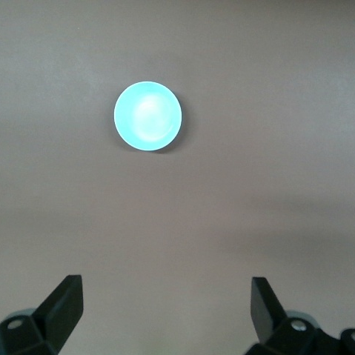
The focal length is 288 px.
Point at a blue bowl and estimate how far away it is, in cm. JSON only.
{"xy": [147, 117], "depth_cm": 53.7}
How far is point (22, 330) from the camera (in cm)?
10.2
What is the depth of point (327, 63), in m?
0.52
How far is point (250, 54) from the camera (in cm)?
52.0
